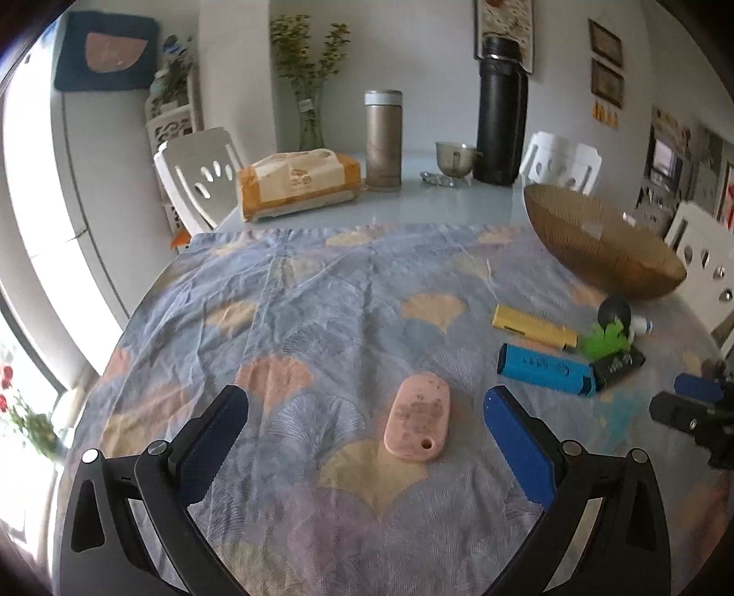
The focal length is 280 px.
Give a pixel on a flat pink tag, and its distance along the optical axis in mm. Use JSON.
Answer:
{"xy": [419, 422], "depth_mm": 147}

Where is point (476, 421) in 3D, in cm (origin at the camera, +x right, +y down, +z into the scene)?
(6.9, 7.0, 15.3)

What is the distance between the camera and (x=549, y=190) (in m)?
0.350

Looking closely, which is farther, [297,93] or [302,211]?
[297,93]

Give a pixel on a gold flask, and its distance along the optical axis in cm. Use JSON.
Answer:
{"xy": [383, 140], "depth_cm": 44.5}

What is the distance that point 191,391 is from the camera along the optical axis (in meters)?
0.167

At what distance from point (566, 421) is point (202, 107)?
3.517ft

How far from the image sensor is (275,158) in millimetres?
410

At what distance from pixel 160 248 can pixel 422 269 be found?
107.7 cm

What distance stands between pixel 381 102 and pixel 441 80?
0.632 metres

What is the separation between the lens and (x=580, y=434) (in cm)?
13.3

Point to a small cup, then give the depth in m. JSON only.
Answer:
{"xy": [454, 158], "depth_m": 0.572}

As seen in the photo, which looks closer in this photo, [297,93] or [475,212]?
[475,212]

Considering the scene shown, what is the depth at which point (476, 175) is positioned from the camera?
61.8 cm

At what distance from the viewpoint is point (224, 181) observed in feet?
2.089

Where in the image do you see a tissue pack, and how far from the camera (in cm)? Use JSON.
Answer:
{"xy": [298, 184], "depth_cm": 39.3}

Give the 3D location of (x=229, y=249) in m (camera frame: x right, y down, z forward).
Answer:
(-0.172, -0.073, 0.326)

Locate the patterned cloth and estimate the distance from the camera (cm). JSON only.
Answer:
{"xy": [298, 321], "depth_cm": 22.4}

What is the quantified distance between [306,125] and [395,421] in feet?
3.145

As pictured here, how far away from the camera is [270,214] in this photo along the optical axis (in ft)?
1.304

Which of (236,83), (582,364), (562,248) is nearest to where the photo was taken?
(582,364)

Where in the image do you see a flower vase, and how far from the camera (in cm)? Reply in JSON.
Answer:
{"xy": [312, 115], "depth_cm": 77.4}

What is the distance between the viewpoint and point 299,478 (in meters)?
0.126
